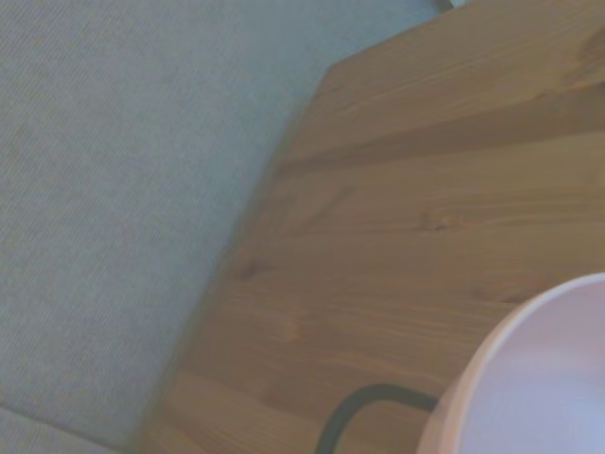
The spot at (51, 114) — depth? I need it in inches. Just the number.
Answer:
22.4
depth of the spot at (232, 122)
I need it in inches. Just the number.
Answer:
27.1
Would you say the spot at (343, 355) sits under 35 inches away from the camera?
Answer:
Yes
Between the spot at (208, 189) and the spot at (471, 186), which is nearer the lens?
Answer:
spot at (471, 186)
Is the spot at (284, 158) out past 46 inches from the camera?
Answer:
No
